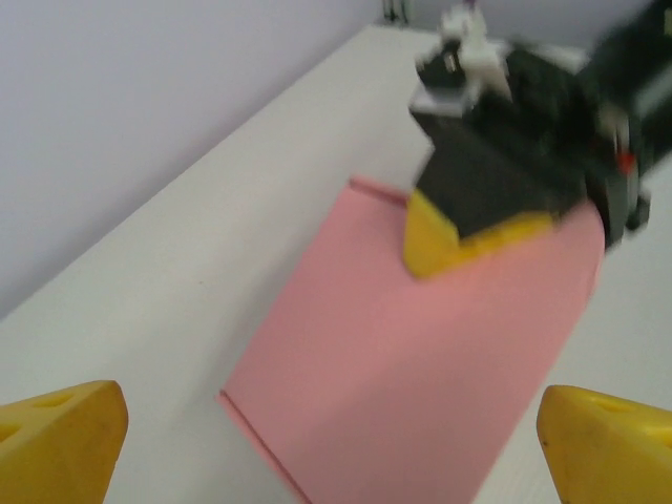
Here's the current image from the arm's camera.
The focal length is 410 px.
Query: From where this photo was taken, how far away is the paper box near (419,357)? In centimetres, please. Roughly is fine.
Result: 18
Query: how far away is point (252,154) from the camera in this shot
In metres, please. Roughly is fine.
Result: 0.54
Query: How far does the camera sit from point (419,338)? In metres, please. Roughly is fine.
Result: 0.19
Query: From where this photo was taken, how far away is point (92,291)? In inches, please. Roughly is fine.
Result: 18
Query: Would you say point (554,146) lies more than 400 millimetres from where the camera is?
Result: No
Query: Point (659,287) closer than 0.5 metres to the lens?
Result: Yes
